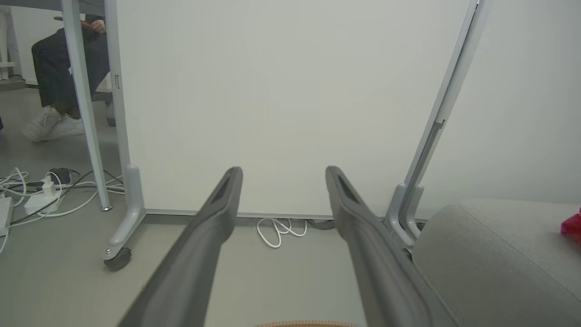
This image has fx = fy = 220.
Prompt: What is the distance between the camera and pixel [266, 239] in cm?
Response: 81.6

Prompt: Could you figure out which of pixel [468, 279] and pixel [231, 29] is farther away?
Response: pixel [231, 29]

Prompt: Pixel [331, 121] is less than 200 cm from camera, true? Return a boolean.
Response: True

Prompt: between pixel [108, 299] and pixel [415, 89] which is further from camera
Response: pixel [415, 89]

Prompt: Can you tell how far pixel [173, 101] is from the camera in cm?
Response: 63.1

